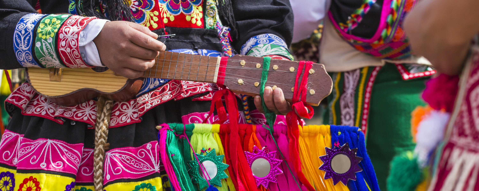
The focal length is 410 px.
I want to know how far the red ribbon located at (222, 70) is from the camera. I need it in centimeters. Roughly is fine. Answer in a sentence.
From the viewpoint of this photo, the red ribbon located at (222, 70) is 82 centimeters away.
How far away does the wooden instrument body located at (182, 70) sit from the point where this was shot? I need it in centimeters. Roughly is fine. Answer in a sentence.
The camera is separated from the wooden instrument body located at (182, 70) by 82 centimeters.
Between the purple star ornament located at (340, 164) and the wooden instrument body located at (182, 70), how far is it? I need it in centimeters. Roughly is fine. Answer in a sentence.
Measured in 3D, the distance from the wooden instrument body located at (182, 70) to the purple star ornament located at (340, 164) is 36 centimeters.
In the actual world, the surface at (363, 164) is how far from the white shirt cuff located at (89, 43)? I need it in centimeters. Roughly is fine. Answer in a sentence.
The distance from the surface at (363, 164) to the white shirt cuff located at (89, 43) is 58 centimeters.
